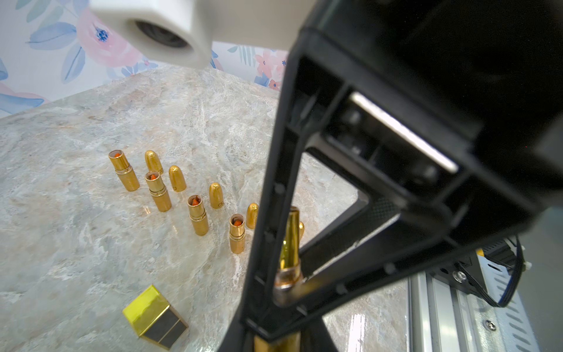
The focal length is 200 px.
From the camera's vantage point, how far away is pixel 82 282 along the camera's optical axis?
0.697 feet

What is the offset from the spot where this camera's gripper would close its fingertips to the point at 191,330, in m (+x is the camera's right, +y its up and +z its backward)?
(-0.087, -0.092, -0.102)

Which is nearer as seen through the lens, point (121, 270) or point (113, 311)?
point (113, 311)

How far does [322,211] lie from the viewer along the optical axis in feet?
1.044

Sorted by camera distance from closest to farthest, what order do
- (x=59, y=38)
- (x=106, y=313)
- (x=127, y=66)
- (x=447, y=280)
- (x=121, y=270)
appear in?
(x=106, y=313) < (x=121, y=270) < (x=447, y=280) < (x=59, y=38) < (x=127, y=66)

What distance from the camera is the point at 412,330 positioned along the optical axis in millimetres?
225

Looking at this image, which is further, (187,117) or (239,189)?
(187,117)

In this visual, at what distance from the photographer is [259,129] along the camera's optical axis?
0.443m

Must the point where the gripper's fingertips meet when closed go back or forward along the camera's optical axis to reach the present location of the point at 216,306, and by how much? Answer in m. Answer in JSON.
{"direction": "forward", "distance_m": 0.118}

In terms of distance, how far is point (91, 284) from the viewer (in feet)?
0.697

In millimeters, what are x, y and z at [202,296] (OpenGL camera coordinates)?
(-83, -122, -218)

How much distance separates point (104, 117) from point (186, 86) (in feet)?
0.660

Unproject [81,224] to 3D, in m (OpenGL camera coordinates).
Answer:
(-0.252, -0.055, -0.253)

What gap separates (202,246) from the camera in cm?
25.5

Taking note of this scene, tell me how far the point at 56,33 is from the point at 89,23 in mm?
68

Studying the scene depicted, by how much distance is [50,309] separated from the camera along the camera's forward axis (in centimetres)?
19.4

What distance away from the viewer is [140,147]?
0.359m

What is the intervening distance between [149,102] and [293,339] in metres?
0.539

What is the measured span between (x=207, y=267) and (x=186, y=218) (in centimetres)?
7.6

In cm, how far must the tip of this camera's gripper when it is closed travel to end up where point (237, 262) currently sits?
16.8

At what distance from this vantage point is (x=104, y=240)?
0.801ft

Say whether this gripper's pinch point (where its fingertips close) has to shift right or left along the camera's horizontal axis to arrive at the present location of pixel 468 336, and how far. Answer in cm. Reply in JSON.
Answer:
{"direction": "right", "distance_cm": 22.1}

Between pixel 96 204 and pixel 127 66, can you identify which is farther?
pixel 127 66

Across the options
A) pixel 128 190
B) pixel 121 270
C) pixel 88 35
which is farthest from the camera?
pixel 88 35

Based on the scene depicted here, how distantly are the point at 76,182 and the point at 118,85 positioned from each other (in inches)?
11.88

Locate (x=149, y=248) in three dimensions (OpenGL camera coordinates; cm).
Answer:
(-15.9, -8.1, -24.5)
